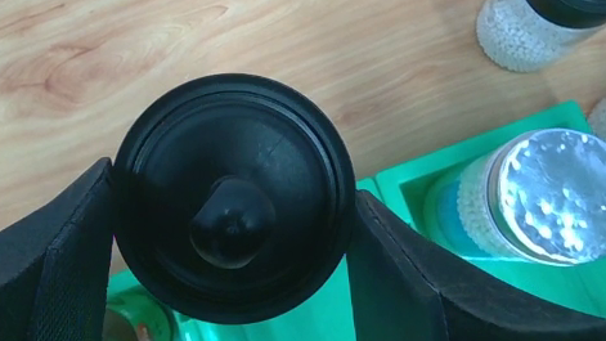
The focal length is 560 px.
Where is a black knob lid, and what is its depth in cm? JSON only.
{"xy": [233, 194], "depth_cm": 11.6}
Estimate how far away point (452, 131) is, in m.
0.388
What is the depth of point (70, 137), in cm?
41.6
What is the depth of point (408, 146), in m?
0.389
